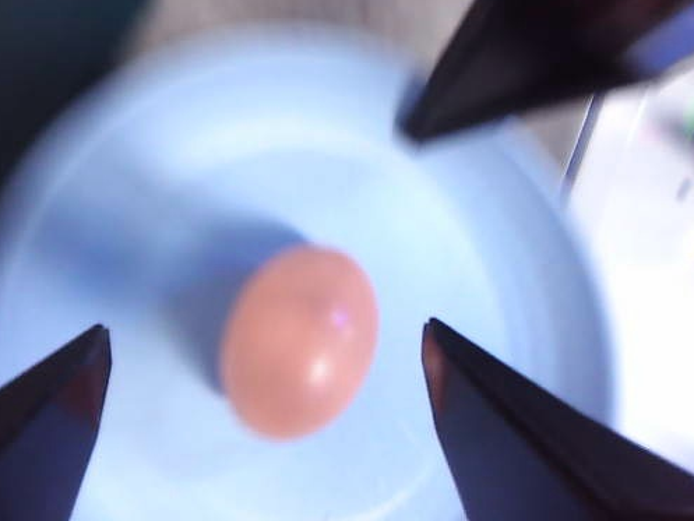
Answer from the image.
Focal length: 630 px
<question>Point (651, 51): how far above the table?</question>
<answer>Measured up from the table, point (651, 51) is at 16 centimetres.</answer>
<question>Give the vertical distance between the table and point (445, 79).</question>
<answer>Relative to the table, the height of point (445, 79) is 13 centimetres.</answer>
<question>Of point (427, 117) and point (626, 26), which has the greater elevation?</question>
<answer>The one that's higher is point (626, 26).</answer>
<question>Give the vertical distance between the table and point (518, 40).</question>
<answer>Point (518, 40) is 15 centimetres above the table.</answer>
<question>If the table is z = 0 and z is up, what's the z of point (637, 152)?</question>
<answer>Point (637, 152) is 0 centimetres above the table.</answer>
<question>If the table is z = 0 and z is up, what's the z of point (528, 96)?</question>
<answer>Point (528, 96) is 14 centimetres above the table.</answer>
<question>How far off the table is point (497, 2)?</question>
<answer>Measured up from the table, point (497, 2) is at 15 centimetres.</answer>
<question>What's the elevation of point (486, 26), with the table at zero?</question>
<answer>Measured up from the table, point (486, 26) is at 14 centimetres.</answer>
